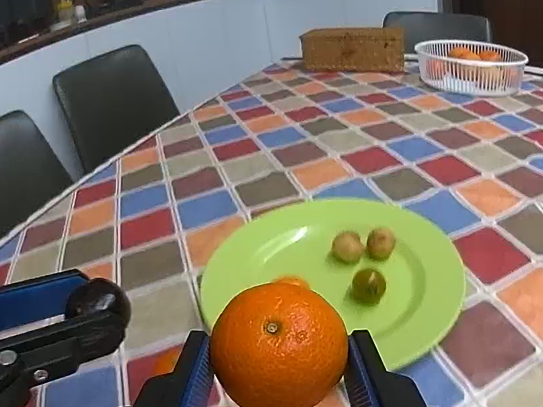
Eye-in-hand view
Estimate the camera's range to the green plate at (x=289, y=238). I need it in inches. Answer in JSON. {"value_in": 15.6}
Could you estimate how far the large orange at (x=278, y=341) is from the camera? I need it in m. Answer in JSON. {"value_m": 0.105}
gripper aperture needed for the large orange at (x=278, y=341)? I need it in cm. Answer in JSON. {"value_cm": 3.9}
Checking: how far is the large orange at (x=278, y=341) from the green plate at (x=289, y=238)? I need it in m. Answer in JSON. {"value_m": 0.291}
